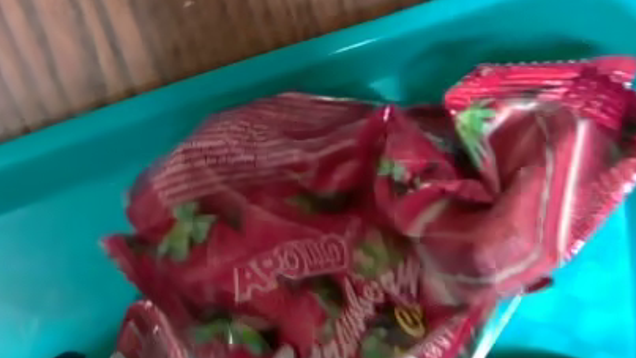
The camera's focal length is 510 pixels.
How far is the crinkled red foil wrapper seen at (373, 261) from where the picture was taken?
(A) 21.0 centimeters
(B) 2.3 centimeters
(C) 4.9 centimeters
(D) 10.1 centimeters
D
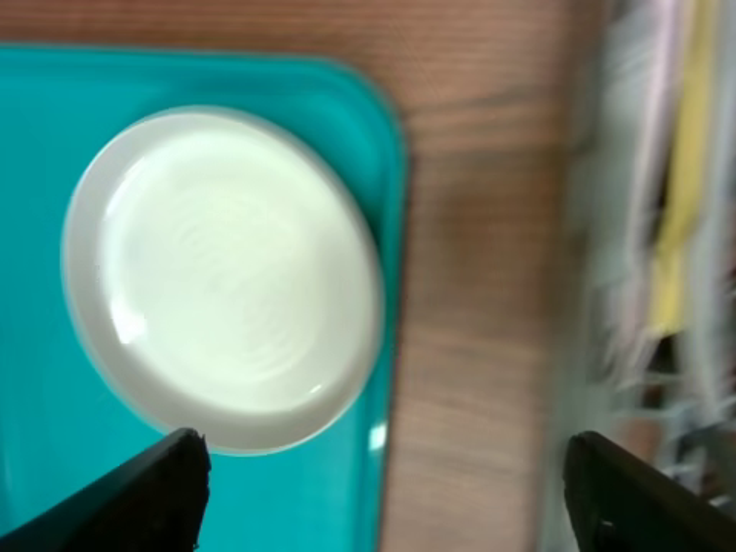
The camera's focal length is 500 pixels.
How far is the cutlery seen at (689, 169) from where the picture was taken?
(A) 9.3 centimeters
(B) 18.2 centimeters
B
